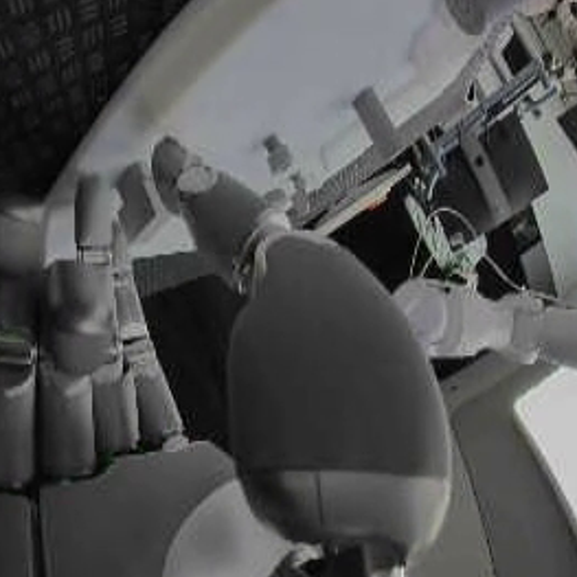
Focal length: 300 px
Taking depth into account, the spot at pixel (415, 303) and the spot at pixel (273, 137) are 16 in apart.
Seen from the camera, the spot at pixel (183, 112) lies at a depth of 3 in.
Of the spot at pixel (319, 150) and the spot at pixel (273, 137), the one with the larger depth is the spot at pixel (319, 150).
